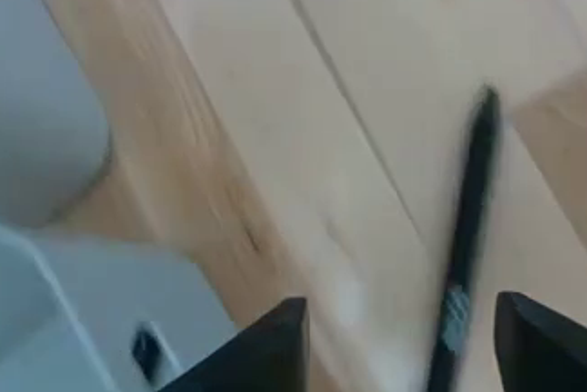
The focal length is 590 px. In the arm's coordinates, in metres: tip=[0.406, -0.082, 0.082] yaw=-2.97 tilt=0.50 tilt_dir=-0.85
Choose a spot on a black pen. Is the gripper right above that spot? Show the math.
Black pen: at (462, 249)
Going straight down, the gripper lands at: (448, 295)
Gap right in the image ≈ 0.005 m
Gap up in the image ≈ 0.014 m
Image right, in the arm's axes = (cos(yaw), sin(yaw)) = (cos(-2.97), sin(-2.97)) = (-0.985, -0.171)
Image up, in the arm's axes = (-sin(yaw), cos(yaw)) = (0.171, -0.985)
Move = gap right · image right + gap up · image up = 0.005 · (-0.985, -0.171) + 0.014 · (0.171, -0.985) = (-0.003, -0.015) m
New position = tip + move = (0.406, -0.082) + (-0.003, -0.015) = (0.403, -0.097) m
Distance to move = √((-0.003)² + (-0.015)²) = 0.015 m
Lined up (within 0.02 m)? 0.015 < 0.02, so yes
